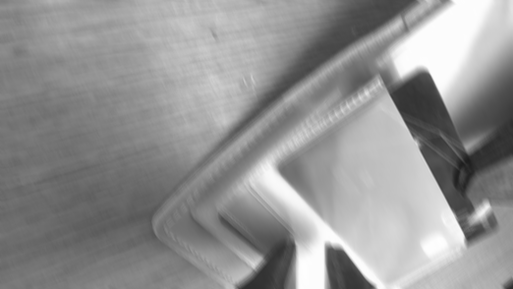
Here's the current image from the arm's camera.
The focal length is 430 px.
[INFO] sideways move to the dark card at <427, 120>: Right 4 centimetres.
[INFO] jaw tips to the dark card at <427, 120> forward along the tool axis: 3 centimetres.
